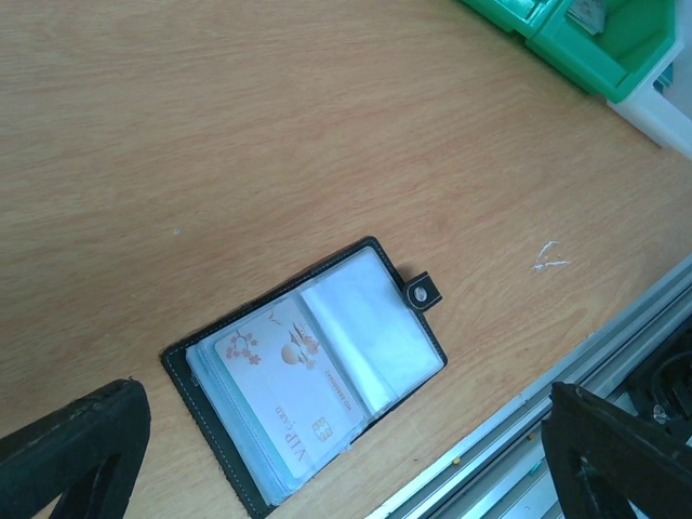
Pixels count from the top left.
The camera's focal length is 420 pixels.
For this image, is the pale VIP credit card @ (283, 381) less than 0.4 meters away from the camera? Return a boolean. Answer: true
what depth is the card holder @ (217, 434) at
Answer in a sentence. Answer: The range from the camera to the card holder @ (217, 434) is 0.223 meters.
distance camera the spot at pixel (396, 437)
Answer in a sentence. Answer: The distance from the camera to the spot at pixel (396, 437) is 0.269 meters.
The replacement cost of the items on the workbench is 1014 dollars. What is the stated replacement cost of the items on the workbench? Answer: 1014 dollars
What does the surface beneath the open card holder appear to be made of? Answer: The surface appears to be made of wood or a wood-effect laminate.
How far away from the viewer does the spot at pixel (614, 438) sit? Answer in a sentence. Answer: The camera's distance to the spot at pixel (614, 438) comes out to 0.069 meters.
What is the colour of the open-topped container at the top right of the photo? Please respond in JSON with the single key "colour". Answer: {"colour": "green"}
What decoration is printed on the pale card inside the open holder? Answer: The card bears a printed design of reddish blossoms on a branch.
